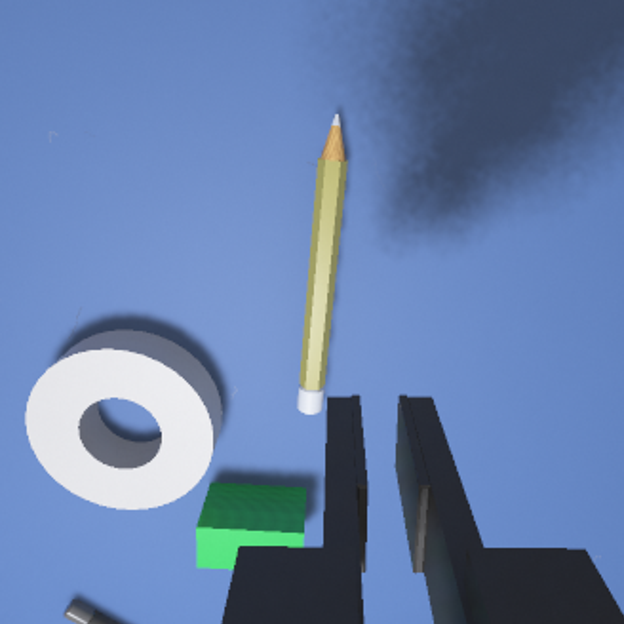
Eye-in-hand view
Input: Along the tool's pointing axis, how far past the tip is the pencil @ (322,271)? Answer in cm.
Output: 8.0
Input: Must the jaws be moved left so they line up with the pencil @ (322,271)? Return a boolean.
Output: True
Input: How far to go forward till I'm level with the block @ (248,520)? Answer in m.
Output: 0.067
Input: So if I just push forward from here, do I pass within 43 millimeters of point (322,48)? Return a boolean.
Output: False
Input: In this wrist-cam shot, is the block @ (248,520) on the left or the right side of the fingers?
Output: left
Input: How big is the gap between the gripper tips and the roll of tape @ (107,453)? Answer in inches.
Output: 5.5
